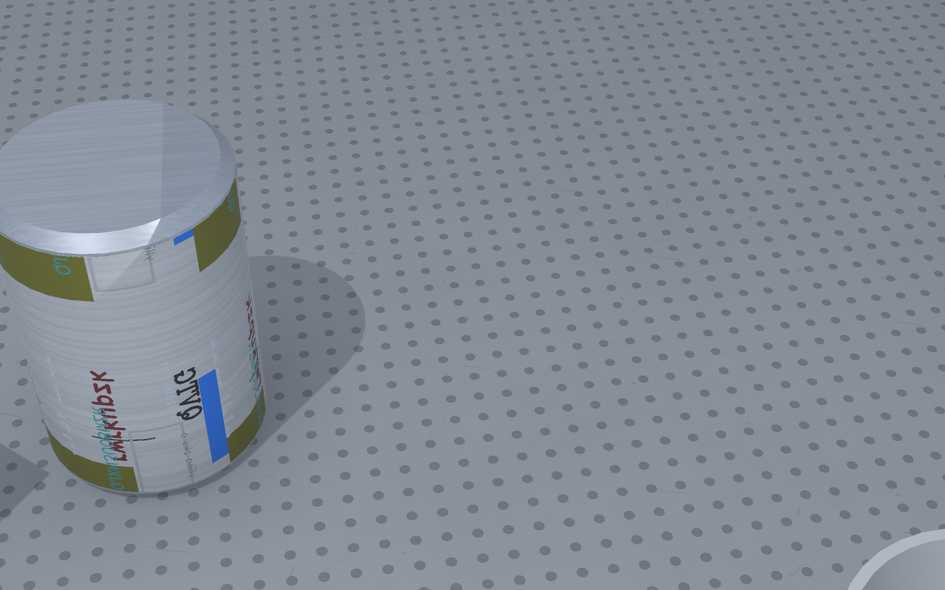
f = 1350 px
Q: Where along the depth axis is the can at [133, 292], counting from the camera? No need to be exact.
A: 38 centimeters.
Q: Where along the depth axis is the spot at pixel [195, 322], counting from the camera? No need to be exact.
A: 40 centimeters.
Q: Where along the depth axis is the spot at pixel [261, 299], counting from the camera? No need to be exact.
A: 51 centimeters.
Q: Where along the depth axis is the spot at pixel [939, 580], counting from the camera? No need to be exact.
A: 34 centimeters.
Q: Where along the depth axis is the spot at pixel [3, 138], counting from the camera? No need to be exact.
A: 59 centimeters.
Q: Where along the depth axis is the spot at pixel [169, 308], counting from the camera? No need to be exact.
A: 39 centimeters.
